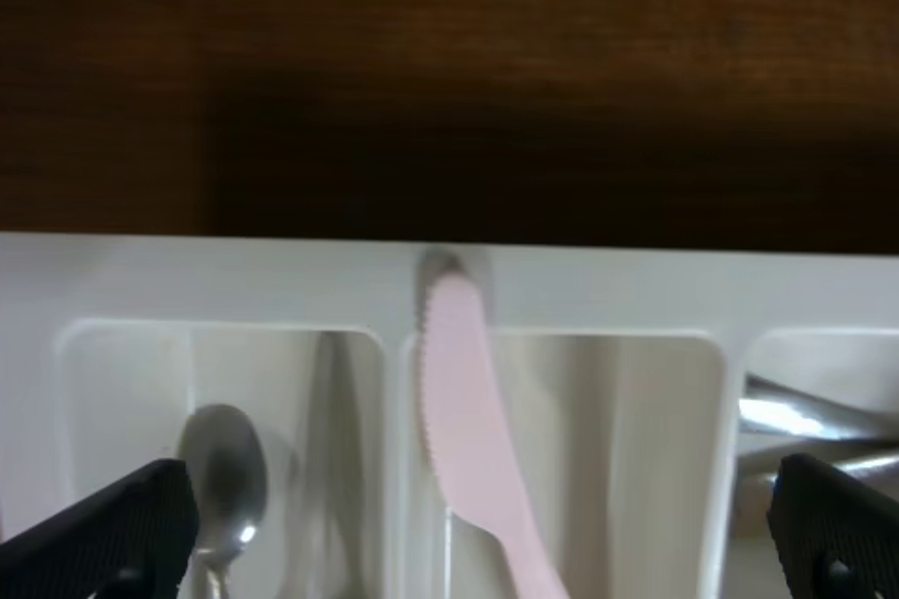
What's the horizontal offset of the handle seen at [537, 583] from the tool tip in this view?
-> Right by 17 mm
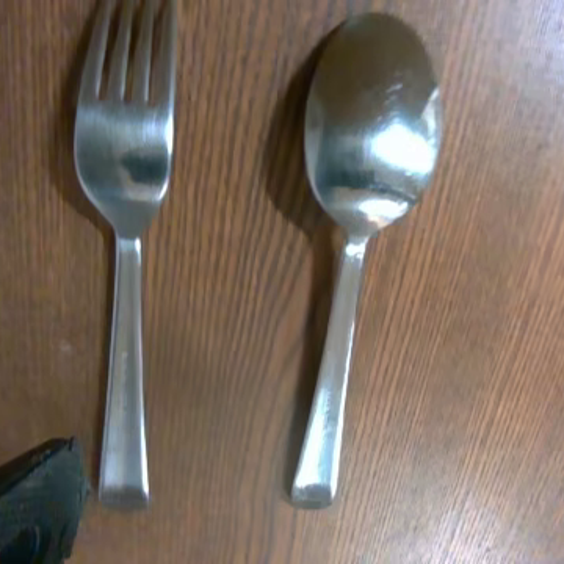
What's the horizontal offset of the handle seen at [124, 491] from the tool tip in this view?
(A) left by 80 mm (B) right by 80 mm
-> A
